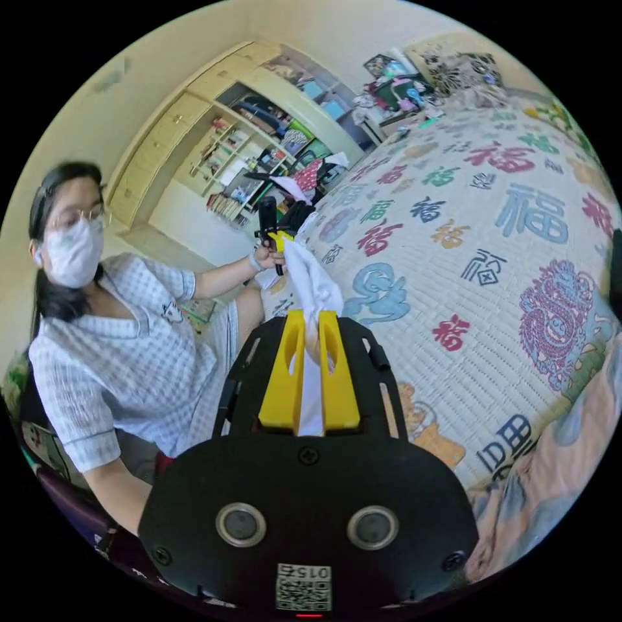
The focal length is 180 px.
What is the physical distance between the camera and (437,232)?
27.3 cm

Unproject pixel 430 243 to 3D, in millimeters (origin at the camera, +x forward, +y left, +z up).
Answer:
(278, -227, 135)

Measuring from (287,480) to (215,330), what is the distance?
67.3 cm

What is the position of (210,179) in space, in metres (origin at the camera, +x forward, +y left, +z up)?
(2.102, 1.504, 2.098)

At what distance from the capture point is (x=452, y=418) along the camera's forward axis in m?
0.150

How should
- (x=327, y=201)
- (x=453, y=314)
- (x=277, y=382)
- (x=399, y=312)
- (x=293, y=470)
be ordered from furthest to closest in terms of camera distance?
(x=327, y=201) → (x=399, y=312) → (x=453, y=314) → (x=277, y=382) → (x=293, y=470)

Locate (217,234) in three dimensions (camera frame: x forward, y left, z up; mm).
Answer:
(2693, 1547, 1389)

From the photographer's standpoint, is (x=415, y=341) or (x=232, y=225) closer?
(x=415, y=341)

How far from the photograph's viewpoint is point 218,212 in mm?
2123

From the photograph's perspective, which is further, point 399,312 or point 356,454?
point 399,312

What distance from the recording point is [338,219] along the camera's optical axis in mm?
629

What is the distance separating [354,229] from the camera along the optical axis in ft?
1.657

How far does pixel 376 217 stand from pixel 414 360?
0.411 m

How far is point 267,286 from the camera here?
73.8cm

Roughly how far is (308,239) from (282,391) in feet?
2.506

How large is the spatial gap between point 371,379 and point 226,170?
3.304m

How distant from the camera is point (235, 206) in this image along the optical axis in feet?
7.081

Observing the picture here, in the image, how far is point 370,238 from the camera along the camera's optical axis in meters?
0.417

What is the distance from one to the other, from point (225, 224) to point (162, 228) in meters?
1.253

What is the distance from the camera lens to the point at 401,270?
1.002 ft

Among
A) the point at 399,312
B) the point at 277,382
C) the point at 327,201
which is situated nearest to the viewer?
the point at 277,382

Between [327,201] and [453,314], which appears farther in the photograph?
[327,201]

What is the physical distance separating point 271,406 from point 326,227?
2.359ft
